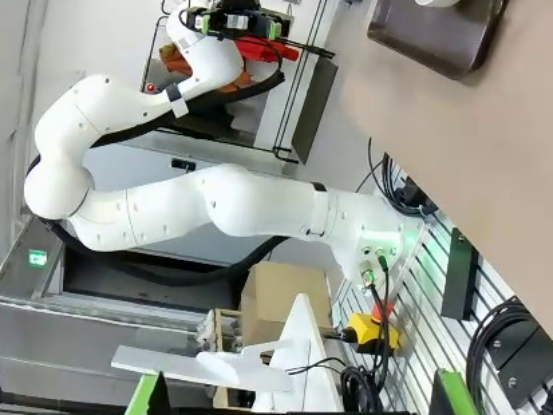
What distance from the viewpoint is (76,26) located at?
12.376 ft

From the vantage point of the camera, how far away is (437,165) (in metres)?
0.62

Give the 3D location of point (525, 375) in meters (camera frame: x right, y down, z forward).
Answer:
(0.320, 0.211, 0.540)

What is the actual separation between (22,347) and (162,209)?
3071mm

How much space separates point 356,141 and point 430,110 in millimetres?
2557

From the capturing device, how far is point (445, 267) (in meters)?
0.79

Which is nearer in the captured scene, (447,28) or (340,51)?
(447,28)

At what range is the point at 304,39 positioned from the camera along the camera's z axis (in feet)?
13.83

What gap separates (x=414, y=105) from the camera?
71.4cm

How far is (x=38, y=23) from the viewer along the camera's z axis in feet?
11.66

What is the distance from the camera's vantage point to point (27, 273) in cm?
380.1

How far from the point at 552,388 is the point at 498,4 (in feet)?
1.52

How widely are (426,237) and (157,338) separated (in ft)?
10.44

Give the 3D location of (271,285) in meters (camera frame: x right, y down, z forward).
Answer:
(-0.036, 0.507, 3.124)

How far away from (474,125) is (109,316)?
3.68 metres

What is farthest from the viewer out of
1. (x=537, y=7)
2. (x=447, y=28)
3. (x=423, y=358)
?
(x=423, y=358)

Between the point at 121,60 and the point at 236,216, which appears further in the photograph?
the point at 121,60

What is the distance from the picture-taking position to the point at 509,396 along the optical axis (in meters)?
0.56

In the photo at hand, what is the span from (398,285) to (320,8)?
12.218 feet

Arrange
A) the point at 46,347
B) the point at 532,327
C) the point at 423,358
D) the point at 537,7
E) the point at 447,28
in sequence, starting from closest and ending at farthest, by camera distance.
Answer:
the point at 537,7 → the point at 532,327 → the point at 447,28 → the point at 423,358 → the point at 46,347

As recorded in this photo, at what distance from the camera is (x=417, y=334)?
0.83 meters

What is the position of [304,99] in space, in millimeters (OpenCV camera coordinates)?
(260, -1024, 4529)

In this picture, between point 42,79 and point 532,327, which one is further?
point 42,79
